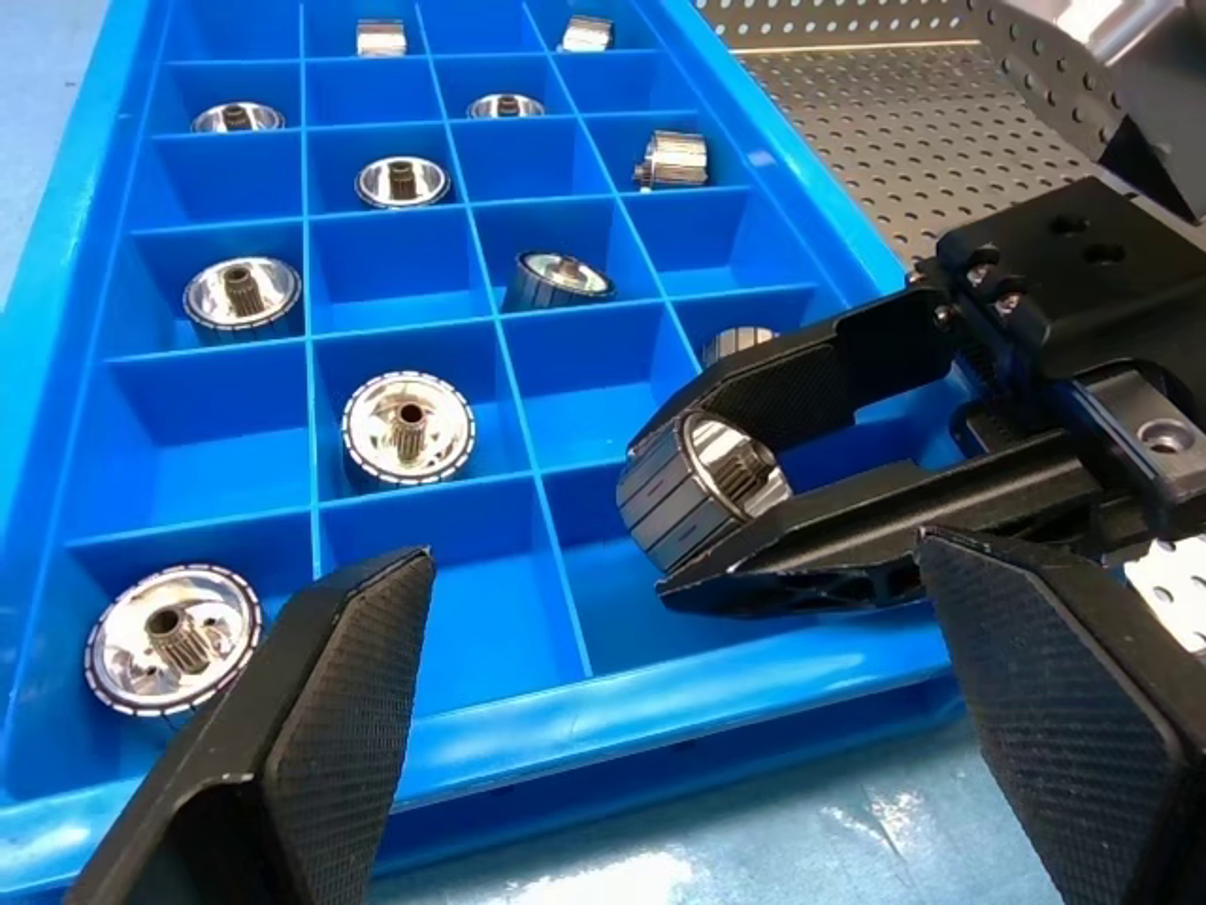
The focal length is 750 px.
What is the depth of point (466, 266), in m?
0.252
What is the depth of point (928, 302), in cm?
15.7
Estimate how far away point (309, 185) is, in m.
0.241
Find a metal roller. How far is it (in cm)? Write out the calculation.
Pixel: (701, 476)
Opposite edges: (626, 523), (757, 441)
Size in the image = sqrt((757 - 626)^2 + (523 - 441)^2) = 155 px
Real size: about 3.2 cm
Depth = focal length * real size / size in the image = 750 * 3.2 / 155 = 15.5 cm
